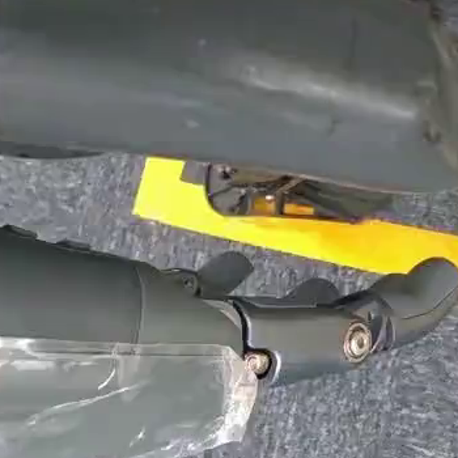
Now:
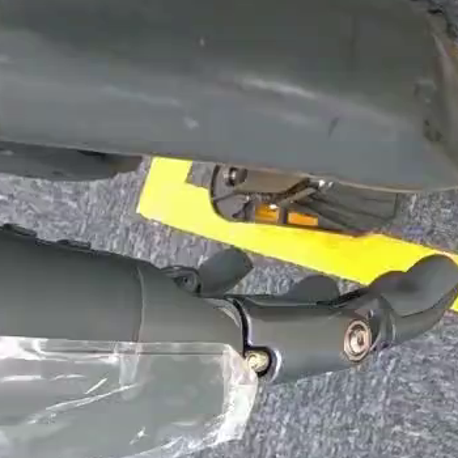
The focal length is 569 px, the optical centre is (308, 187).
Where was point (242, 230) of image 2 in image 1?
[239, 225]
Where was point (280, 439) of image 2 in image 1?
[288, 429]
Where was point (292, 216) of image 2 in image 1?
[288, 207]
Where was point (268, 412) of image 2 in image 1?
[275, 404]
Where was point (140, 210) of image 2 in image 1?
[137, 210]
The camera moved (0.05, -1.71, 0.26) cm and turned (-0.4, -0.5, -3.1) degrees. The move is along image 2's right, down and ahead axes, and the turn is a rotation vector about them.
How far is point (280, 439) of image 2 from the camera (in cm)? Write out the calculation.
Same point in image 1: (288, 429)
Lens distortion: small
Corrected for the turn = (288, 429) rotated by (0.4, 0.5, 3.1) degrees = (280, 423)
Shift in y = 423 − 439 = -16 px
Pixels from centre = 423 − 187 = 236 px
Depth = (focal length × move down − pixels from centre × move ahead) / shift = (569 × (-1.71) − 236 × 0.26) / (-16) = (-972.99 − 61.36) / (-16) = -1034.35 / (-16) = 64.6 cm
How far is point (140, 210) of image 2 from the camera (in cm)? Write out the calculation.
Same point in image 1: (137, 210)
Lens distortion: small
Corrected for the turn = (137, 210) rotated by (0.4, 0.5, 3.1) degrees = (142, 197)
Shift in y = 197 − 210 = -13 px
Pixels from centre = 197 − 187 = 10 px
Depth = (focal length × move down − pixels from centre × move ahead) / shift = (569 × (-1.71) − 10 × 0.26) / (-13) = (-972.99 − 2.6) / (-13) = -975.59 / (-13) = 75.0 cm
